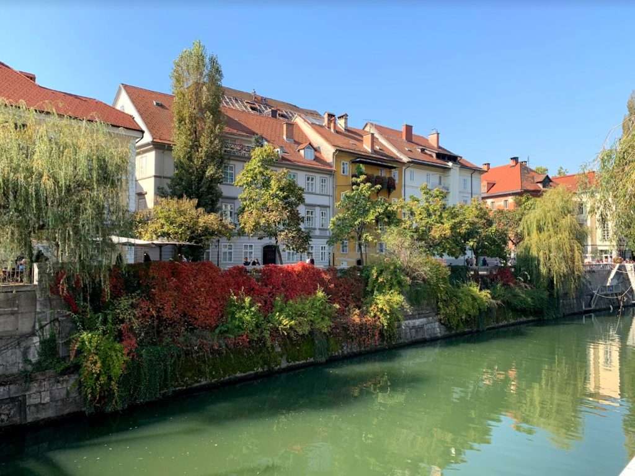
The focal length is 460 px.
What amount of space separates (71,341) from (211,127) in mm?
14919

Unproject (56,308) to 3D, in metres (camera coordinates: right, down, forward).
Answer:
(-6.69, 1.81, 11.73)

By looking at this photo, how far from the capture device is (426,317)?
2291 cm

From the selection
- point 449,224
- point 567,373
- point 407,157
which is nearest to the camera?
point 567,373

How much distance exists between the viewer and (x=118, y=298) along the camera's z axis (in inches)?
508

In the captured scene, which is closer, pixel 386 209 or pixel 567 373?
pixel 567 373

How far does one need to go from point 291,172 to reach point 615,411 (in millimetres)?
21941

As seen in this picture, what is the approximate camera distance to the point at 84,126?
1150cm

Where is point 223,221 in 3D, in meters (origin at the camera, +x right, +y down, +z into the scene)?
(-4.09, -0.70, 19.95)

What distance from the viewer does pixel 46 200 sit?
10.5 m

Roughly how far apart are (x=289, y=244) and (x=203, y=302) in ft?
24.3

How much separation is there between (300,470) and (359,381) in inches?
252

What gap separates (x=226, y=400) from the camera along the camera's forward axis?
520 inches

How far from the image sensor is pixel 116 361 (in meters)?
11.6

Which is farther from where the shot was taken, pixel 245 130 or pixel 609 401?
pixel 245 130

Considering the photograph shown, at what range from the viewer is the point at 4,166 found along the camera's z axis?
32.9 feet

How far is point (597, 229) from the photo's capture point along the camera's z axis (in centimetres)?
1528

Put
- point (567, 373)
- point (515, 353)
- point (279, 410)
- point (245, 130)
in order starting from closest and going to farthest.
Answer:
point (279, 410)
point (567, 373)
point (515, 353)
point (245, 130)

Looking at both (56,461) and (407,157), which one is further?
(407,157)

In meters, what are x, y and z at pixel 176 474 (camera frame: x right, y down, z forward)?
(-2.75, 4.60, 8.92)

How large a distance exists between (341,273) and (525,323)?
1464 cm

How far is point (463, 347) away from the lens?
21594mm

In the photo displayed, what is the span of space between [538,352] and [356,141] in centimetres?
2285
